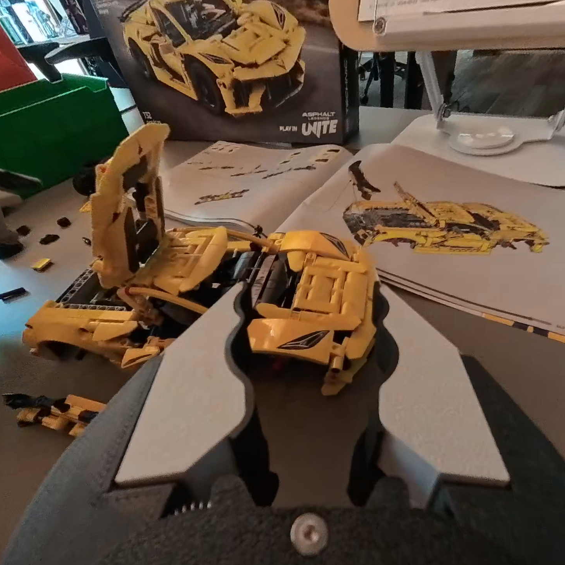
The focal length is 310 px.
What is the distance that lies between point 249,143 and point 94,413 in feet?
1.528

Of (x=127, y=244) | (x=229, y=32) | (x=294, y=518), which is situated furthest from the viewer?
(x=229, y=32)

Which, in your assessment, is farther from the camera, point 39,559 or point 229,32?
point 229,32

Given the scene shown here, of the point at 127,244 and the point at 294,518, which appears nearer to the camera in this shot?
the point at 294,518

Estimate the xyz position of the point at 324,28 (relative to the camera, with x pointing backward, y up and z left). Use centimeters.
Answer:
(-40.1, 29.3, -5.4)

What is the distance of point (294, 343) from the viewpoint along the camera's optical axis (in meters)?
0.177

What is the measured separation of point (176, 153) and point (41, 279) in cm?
30.4

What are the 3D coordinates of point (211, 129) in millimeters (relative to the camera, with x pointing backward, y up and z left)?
(-568, 246, 110)

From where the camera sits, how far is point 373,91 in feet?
8.868

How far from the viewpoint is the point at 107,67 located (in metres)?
1.249

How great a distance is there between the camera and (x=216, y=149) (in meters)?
0.546

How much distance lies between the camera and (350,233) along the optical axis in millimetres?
302

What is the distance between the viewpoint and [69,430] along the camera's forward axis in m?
0.223

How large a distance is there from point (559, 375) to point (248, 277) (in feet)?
0.703

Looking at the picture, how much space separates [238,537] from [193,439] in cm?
2.5

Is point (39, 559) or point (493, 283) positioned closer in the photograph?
point (39, 559)

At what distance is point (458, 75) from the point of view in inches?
105.11

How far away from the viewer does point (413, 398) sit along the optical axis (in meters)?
0.072

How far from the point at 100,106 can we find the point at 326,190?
0.435 m

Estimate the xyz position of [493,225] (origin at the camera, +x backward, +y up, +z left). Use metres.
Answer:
(-0.279, 0.052, -0.198)

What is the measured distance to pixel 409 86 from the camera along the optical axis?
56.50 inches

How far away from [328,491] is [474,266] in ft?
0.684

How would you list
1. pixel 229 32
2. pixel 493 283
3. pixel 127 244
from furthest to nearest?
pixel 229 32 > pixel 493 283 > pixel 127 244
